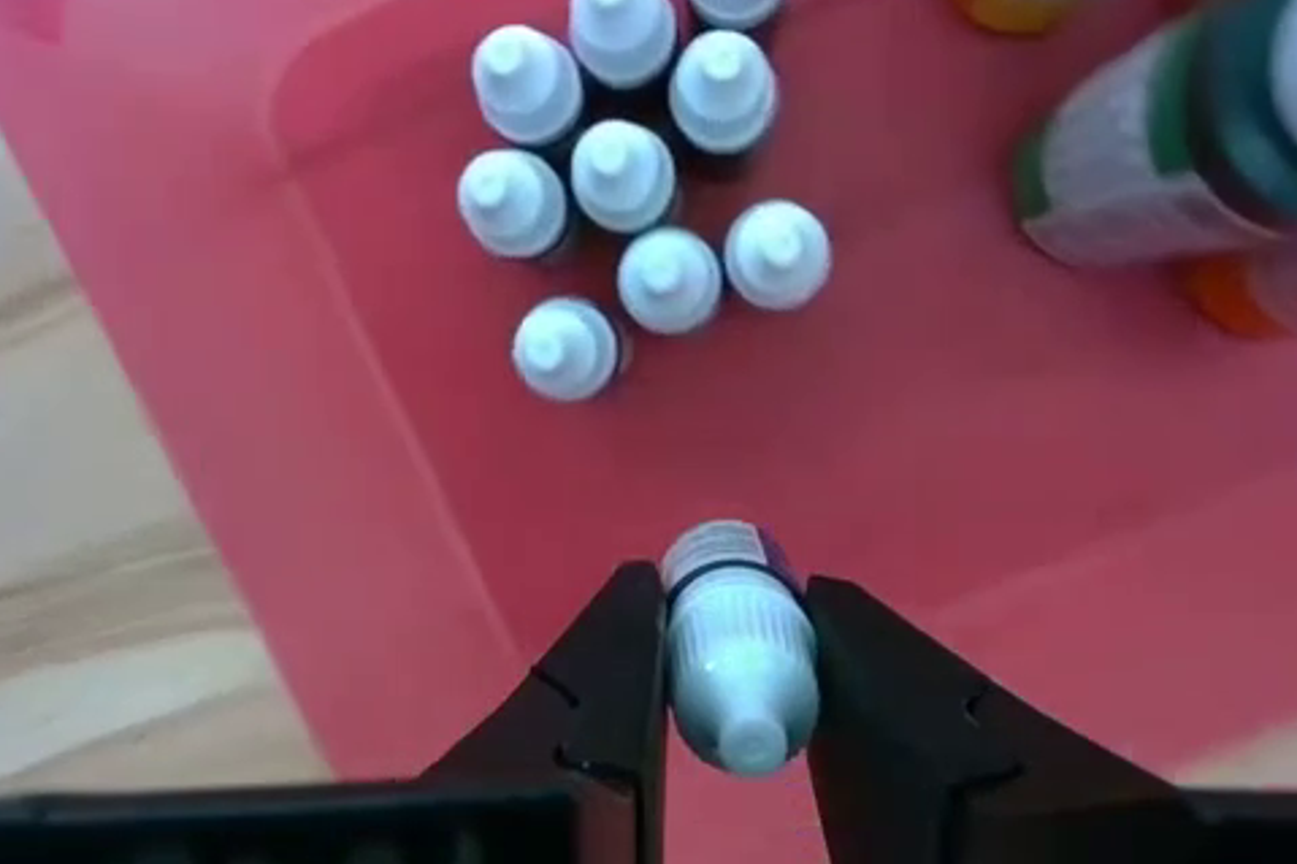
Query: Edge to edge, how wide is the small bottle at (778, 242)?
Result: 1.8 cm
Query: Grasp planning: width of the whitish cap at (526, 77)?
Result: 1.9 cm
